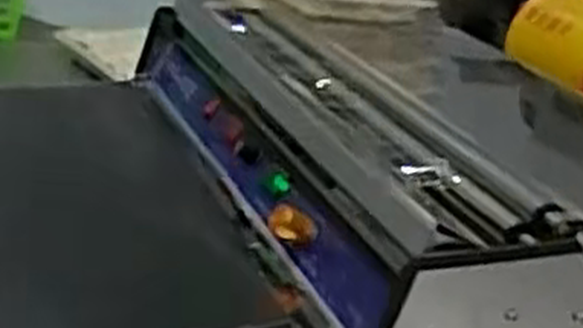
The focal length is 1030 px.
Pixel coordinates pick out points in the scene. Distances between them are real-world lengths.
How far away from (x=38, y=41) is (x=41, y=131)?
0.352 meters

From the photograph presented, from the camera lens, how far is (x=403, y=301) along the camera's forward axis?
43.7cm

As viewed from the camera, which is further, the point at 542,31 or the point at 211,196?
the point at 542,31

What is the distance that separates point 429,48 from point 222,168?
0.445 m

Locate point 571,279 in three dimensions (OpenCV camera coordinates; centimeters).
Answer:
(12.9, 5.4, 46.3)

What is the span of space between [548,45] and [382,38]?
19.1 centimetres

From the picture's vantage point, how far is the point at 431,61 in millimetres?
1017

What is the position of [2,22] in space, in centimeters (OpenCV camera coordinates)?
(-28.5, -14.1, 106.2)

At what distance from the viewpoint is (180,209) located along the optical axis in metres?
0.719

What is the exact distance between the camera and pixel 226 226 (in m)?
0.689

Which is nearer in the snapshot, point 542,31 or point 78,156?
point 78,156

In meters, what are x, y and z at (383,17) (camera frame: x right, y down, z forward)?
(0.096, -0.152, 1.063)

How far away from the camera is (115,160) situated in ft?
2.443

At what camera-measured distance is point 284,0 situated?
103.5cm

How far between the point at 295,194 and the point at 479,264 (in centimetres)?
17.1

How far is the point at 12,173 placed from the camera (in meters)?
0.749

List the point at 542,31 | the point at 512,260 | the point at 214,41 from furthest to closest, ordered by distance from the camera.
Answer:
the point at 542,31, the point at 214,41, the point at 512,260

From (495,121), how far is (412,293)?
0.895 m

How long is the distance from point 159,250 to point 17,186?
11.1 cm

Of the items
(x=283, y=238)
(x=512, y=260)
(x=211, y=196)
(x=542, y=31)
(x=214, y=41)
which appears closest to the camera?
(x=512, y=260)

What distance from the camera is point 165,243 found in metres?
0.724

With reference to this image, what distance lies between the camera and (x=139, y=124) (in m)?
0.744
